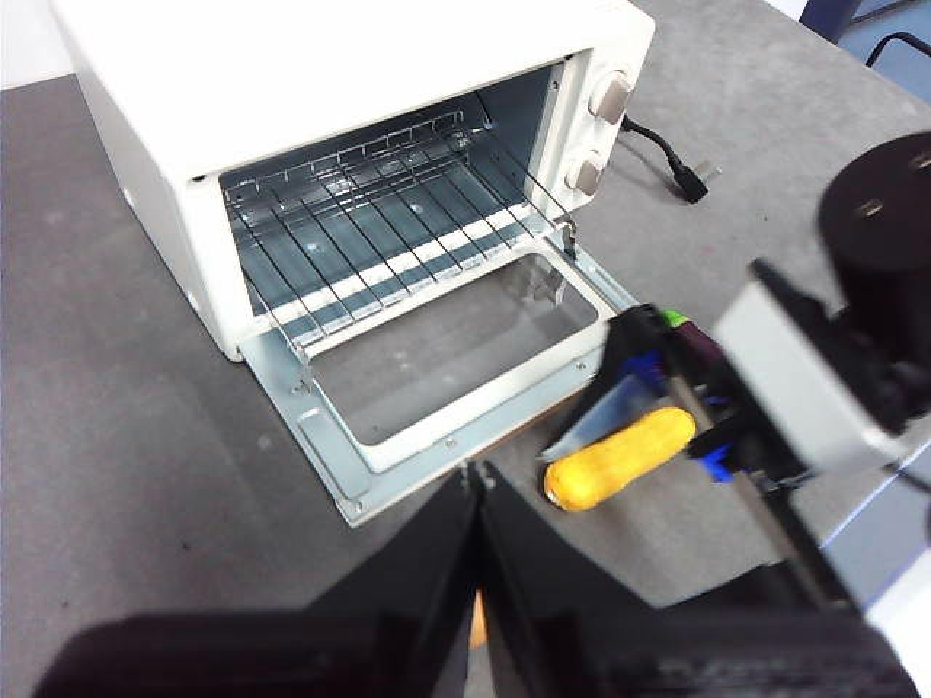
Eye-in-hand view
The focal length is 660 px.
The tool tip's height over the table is 12.9 inches.
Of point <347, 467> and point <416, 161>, point <416, 161> is lower.
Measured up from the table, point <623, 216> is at 0.0 inches.
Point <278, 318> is 1.9 inches above the table.
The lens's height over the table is 17.5 inches.
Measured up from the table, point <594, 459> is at 1.4 inches.
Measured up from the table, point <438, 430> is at 1.6 inches.
